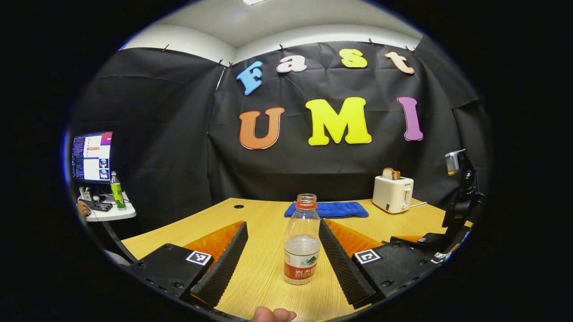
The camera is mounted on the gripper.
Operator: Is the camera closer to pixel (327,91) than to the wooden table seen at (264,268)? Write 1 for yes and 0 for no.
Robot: 0
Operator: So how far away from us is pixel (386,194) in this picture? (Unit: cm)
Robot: 45.3 centimeters
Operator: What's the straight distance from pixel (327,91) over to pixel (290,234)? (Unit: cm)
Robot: 78.9 centimeters
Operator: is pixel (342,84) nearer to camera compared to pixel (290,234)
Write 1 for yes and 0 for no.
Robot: 0
